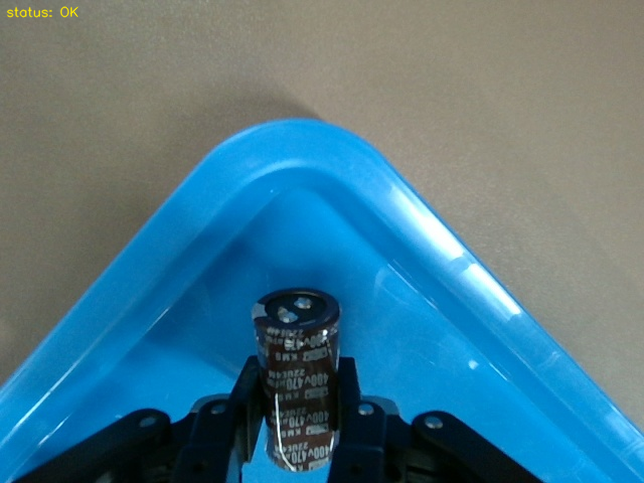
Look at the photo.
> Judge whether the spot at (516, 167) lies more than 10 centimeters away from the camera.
Yep
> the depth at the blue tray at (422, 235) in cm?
11.9
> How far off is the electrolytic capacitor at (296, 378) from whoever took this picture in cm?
12.7
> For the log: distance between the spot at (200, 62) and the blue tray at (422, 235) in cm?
9.3
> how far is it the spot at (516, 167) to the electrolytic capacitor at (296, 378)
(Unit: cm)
11.2
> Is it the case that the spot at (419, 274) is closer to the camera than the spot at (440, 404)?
Yep
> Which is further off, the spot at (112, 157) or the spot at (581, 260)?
spot at (581, 260)
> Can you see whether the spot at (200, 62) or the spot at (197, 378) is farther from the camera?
spot at (197, 378)
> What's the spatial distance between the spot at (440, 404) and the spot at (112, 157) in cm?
16.8
